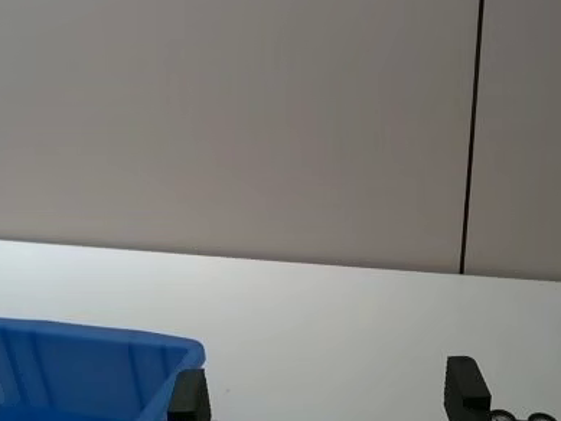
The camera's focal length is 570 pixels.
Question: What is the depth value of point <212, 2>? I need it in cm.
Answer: 55.3 cm.

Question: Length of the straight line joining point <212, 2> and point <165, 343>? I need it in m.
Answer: 0.341 m.

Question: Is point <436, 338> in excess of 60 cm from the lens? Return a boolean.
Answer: False

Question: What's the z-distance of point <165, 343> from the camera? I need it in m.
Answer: 0.364 m.

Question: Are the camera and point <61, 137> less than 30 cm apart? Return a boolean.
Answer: False

